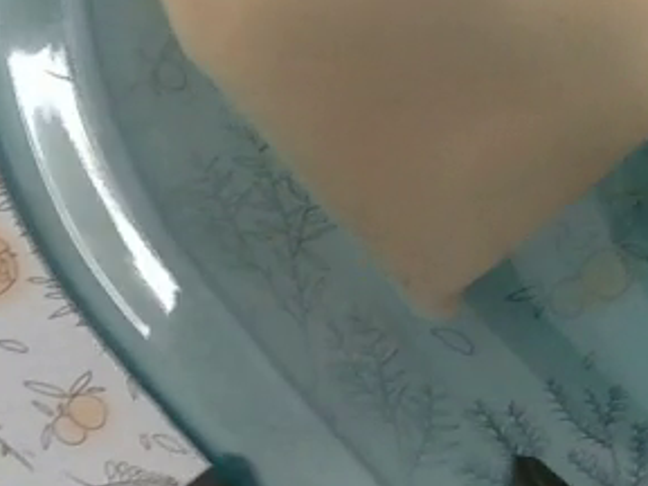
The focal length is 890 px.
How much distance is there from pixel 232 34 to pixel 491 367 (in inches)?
4.55

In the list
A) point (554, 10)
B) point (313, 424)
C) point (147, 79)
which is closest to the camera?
point (554, 10)

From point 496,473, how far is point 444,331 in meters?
0.042

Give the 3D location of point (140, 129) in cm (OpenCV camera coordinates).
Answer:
(-3.9, -2.4, 19.9)

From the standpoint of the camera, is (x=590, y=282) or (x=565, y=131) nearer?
(x=565, y=131)

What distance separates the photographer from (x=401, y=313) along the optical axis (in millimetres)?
208

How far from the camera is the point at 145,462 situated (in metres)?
0.225

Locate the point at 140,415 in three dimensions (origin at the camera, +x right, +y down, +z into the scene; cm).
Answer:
(-4.6, 4.3, 22.1)

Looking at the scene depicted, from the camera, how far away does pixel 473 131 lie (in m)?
0.142

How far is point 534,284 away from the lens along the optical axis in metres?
0.204

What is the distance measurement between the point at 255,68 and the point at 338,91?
13 mm

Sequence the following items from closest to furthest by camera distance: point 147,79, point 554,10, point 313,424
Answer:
1. point 554,10
2. point 147,79
3. point 313,424

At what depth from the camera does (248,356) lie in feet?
0.703

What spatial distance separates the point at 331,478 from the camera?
0.732 ft

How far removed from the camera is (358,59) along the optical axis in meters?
0.130

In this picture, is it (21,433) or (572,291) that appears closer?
(572,291)

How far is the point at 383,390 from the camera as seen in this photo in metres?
0.215

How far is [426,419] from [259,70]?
0.116 meters

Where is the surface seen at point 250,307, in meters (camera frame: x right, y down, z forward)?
(-0.017, 0.015, 0.210)

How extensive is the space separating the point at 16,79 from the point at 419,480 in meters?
0.133

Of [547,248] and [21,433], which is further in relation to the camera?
[21,433]

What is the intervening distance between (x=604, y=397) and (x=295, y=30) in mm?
130

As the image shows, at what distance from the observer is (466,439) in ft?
0.713
